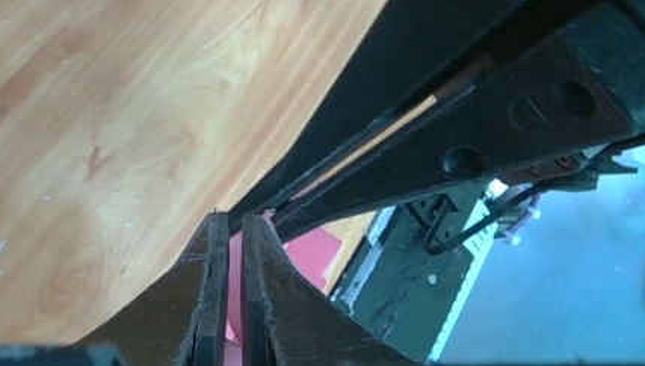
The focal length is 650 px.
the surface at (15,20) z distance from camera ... 35 cm
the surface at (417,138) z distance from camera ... 15 cm
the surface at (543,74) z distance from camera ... 12 cm
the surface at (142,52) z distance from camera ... 41 cm
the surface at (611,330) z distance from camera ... 79 cm
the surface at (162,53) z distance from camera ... 42 cm
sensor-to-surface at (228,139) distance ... 45 cm
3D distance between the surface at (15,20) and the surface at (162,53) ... 10 cm
